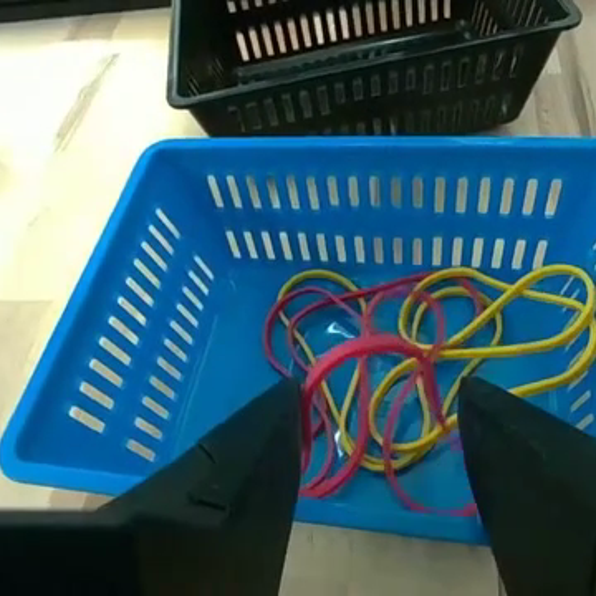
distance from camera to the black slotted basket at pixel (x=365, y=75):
0.20 metres
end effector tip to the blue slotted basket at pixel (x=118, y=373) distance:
0.09 metres
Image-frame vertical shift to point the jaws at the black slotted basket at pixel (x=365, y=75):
up
